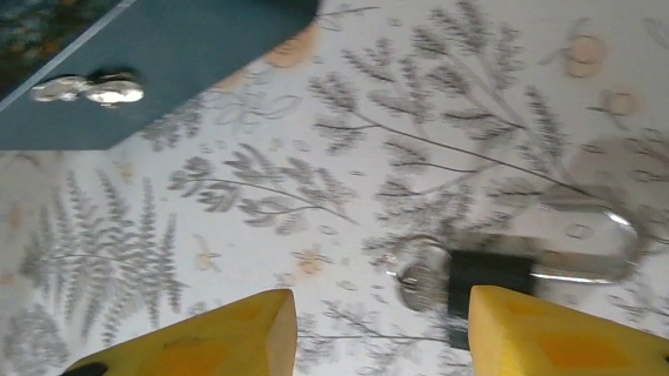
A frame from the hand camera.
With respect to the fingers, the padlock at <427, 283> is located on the right.
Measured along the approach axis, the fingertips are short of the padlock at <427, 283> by 5.9 cm.
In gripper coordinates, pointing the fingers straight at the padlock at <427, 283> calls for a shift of 1.7 cm right and 4.8 cm down.
